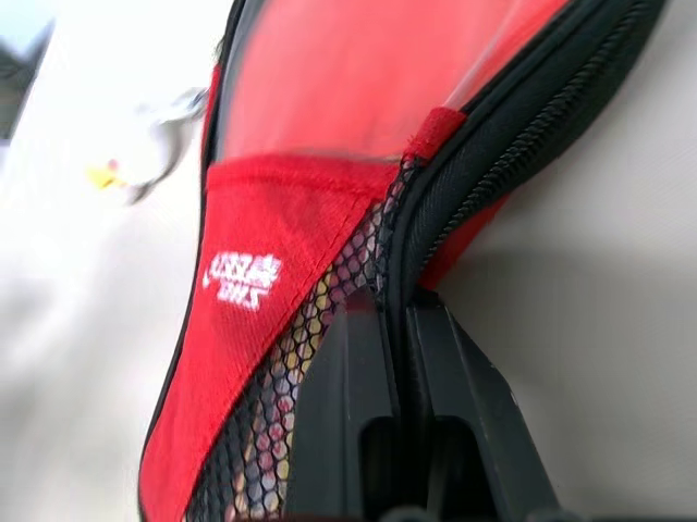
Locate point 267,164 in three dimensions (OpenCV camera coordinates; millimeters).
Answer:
(-23, -29, 129)

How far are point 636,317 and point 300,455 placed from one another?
0.079 metres

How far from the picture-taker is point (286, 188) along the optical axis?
123 mm

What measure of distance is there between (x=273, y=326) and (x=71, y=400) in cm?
20.0

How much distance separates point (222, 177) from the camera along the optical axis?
5.64 inches

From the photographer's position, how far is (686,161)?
9.5 centimetres

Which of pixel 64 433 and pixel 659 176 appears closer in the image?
pixel 659 176

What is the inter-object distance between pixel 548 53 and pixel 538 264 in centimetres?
4.7

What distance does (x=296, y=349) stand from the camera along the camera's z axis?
0.334ft

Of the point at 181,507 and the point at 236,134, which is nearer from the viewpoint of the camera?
the point at 181,507

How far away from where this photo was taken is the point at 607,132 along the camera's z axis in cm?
10.4

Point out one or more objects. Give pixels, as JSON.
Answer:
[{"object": "mesh", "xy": [285, 381]}]

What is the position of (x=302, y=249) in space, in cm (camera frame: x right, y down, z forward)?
(-1.0, -0.3, 11.0)

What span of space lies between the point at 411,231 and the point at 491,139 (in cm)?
2.3

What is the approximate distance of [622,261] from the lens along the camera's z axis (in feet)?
0.315

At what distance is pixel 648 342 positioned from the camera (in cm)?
8.9

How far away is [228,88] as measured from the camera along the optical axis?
0.565 ft

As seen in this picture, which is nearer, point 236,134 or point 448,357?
point 448,357
